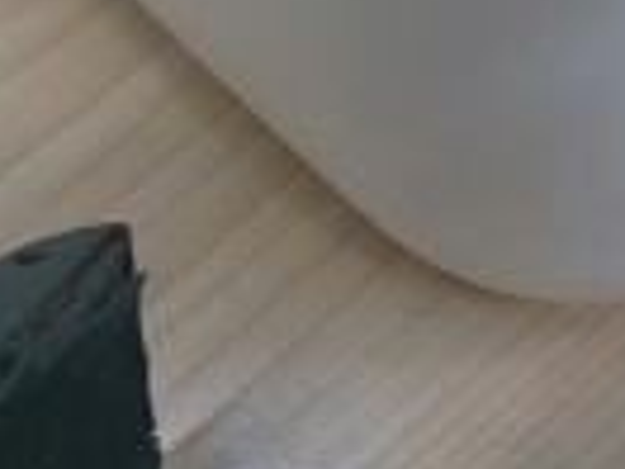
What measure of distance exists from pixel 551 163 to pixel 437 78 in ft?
0.047

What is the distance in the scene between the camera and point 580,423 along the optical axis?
4.67 inches

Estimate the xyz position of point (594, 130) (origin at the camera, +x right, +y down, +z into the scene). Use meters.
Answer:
(0.027, -0.010, 0.098)

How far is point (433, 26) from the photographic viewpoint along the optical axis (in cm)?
9.5

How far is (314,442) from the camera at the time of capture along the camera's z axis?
11.9 centimetres

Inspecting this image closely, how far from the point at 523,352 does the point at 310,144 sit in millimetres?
36

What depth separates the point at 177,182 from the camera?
138 millimetres

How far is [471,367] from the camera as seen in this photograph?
123 millimetres

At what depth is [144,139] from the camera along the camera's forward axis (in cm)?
14.2

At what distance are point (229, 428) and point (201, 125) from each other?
0.044m

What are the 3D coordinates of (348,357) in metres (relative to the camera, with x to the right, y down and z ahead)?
(0.005, 0.015, 0.124)

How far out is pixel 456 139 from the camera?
104 mm

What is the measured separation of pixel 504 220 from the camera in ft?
0.360

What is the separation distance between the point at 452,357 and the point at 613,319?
0.071 ft

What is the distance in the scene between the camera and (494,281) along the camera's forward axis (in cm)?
11.9

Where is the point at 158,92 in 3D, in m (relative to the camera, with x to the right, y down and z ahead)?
(-0.020, -0.019, 0.146)
